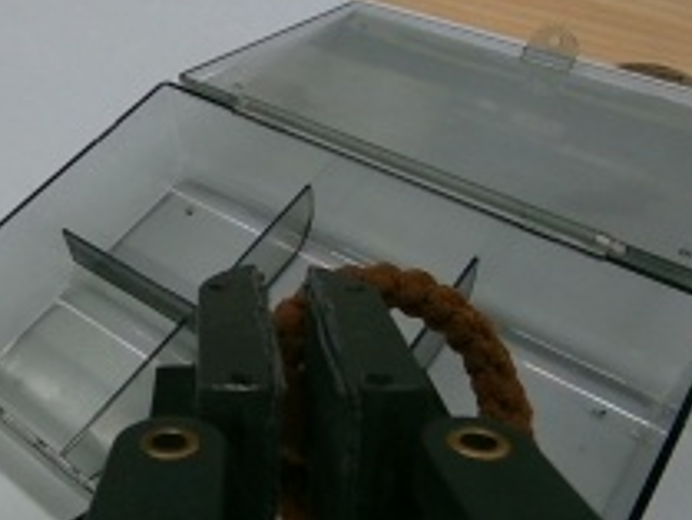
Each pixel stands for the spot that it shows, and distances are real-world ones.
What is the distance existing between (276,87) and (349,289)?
181mm

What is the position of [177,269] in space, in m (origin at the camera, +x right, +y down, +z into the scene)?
(-0.059, 0.003, 0.248)

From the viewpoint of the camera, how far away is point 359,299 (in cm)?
8.4

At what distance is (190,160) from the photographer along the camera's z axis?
269 mm

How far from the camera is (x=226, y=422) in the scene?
0.064 m

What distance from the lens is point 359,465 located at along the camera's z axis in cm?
6.6

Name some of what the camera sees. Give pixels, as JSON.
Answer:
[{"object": "brown braided ring", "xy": [445, 332]}]

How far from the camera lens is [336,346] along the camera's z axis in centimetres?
7.3

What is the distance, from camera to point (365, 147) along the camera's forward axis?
0.225 metres

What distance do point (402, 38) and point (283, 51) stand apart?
0.061 metres

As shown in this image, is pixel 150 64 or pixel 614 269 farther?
pixel 150 64

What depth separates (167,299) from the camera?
218mm

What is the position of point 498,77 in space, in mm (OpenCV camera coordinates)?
(59, -73, 306)

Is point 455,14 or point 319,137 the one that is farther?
point 455,14

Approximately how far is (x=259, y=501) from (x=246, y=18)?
0.314 meters

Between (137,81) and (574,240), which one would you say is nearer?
(574,240)

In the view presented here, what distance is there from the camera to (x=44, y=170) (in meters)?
0.283

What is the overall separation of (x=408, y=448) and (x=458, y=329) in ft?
0.124
